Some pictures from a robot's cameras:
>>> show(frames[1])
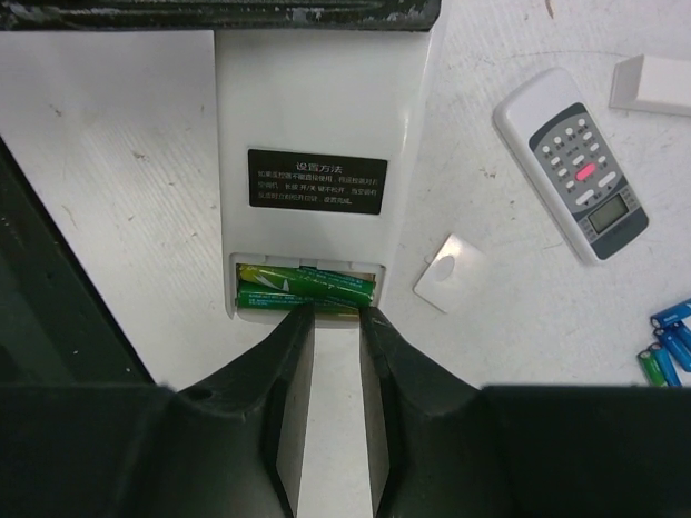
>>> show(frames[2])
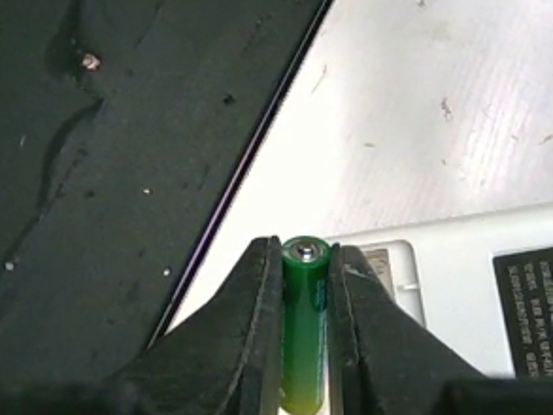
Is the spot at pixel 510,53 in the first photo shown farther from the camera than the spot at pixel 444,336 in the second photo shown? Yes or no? Yes.
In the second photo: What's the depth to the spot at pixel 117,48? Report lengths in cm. 31.9
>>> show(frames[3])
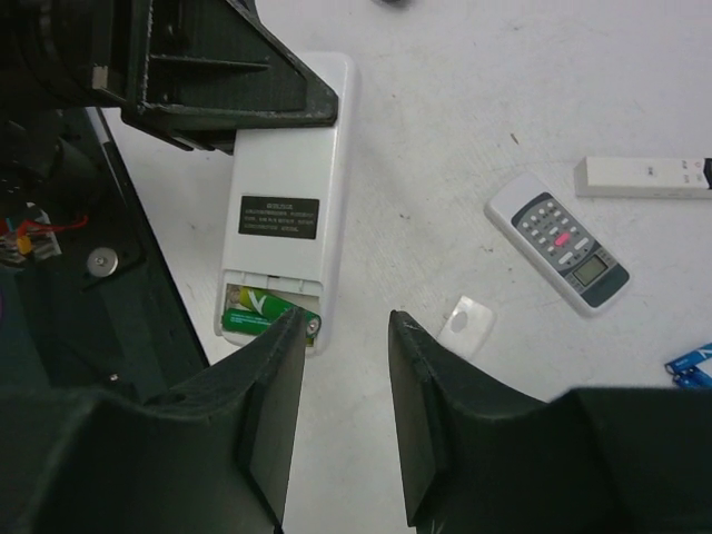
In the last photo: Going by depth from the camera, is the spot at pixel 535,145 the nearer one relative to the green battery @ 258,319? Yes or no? No.
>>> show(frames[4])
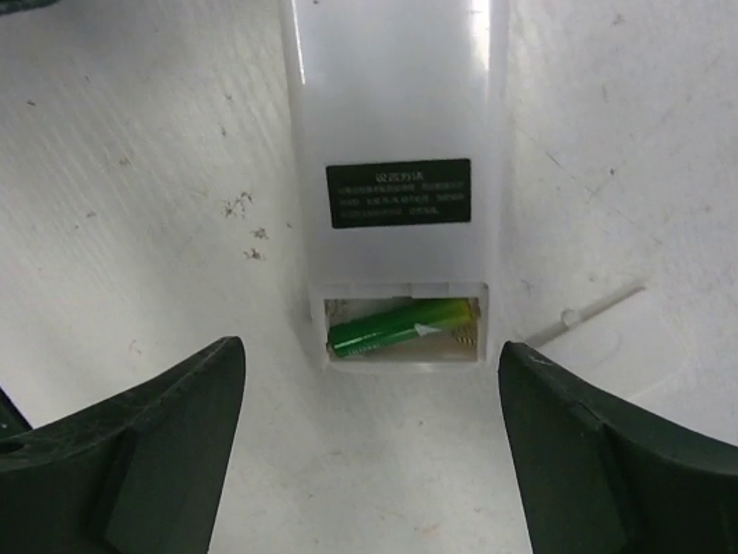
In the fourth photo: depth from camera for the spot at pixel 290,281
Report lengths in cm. 17.4
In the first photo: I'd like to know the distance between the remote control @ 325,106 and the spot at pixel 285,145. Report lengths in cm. 1.6
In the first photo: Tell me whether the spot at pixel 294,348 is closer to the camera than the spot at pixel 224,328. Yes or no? Yes.
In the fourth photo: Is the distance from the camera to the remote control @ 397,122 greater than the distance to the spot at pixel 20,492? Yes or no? Yes.
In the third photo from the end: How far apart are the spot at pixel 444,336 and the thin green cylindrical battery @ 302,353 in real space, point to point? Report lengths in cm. 4.4
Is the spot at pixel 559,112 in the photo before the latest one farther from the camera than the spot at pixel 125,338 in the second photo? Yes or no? Yes.
